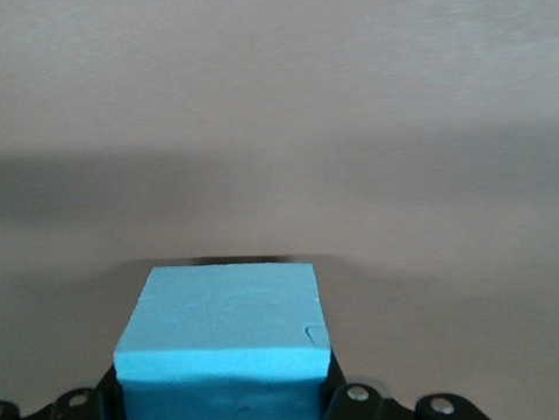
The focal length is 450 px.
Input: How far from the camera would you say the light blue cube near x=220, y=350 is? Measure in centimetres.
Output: around 11.9 cm
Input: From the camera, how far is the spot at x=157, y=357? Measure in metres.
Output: around 0.119 m
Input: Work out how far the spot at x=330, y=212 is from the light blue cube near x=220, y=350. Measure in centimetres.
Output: around 9.1 cm
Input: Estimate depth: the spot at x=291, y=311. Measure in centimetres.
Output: around 13.8 cm
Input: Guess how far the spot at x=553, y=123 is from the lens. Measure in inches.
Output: around 7.2 in
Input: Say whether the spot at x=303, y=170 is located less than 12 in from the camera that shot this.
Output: yes
